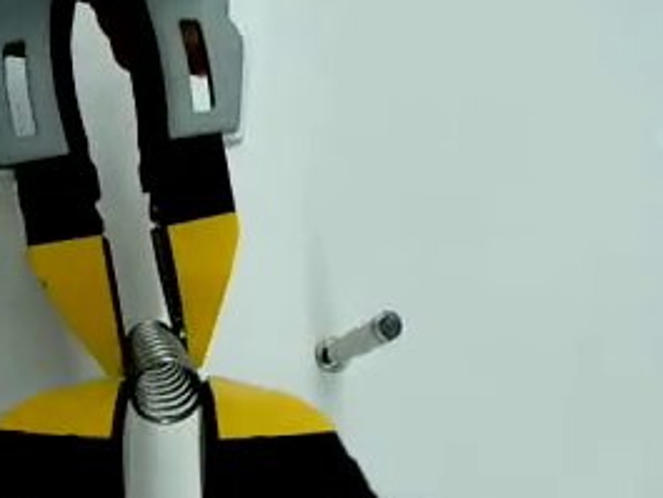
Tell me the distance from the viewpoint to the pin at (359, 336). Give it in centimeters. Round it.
approximately 21 cm

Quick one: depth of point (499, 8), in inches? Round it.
approximately 16 in

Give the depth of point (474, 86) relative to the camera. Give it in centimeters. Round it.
approximately 36 cm

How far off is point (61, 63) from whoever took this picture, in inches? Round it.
approximately 5 in

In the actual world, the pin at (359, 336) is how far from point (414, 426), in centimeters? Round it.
approximately 7 cm

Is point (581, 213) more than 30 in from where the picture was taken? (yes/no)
no

